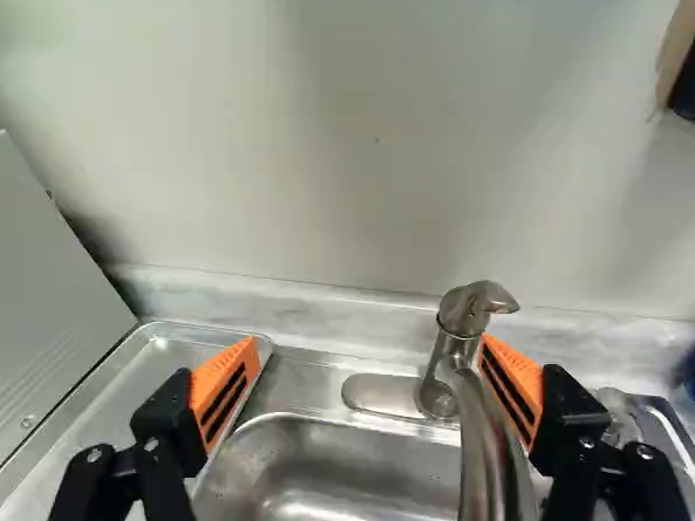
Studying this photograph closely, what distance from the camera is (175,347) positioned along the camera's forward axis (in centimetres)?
45.7

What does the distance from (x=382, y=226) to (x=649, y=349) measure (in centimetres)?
38.7

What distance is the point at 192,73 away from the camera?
0.29m

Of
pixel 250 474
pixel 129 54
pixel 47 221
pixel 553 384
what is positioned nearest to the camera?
pixel 553 384

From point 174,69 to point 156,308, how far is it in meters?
0.36

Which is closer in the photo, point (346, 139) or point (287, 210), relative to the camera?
point (346, 139)

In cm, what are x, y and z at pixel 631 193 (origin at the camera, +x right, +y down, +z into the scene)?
(28.3, -6.7, 26.0)

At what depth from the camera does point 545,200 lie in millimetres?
284

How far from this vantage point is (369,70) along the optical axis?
0.26 metres

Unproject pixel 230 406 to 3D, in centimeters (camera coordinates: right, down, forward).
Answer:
(-6.2, 7.8, 14.6)

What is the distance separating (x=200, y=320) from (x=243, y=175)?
0.27 meters

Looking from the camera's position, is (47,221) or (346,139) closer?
(346,139)

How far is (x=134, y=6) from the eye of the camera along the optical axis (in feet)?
0.88

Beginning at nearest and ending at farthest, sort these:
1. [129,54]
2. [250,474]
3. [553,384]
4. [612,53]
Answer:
[553,384]
[612,53]
[129,54]
[250,474]

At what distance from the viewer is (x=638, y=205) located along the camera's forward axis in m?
0.26

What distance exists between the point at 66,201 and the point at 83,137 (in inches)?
5.25

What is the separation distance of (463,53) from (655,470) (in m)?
0.29

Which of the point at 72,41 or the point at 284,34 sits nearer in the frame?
the point at 284,34

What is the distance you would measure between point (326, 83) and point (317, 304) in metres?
0.27

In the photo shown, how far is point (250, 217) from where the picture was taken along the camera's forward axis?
0.38 m

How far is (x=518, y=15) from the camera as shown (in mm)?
212

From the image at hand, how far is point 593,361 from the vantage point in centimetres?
35.3

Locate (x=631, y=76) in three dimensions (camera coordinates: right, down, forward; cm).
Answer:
(23.0, -15.0, 21.3)
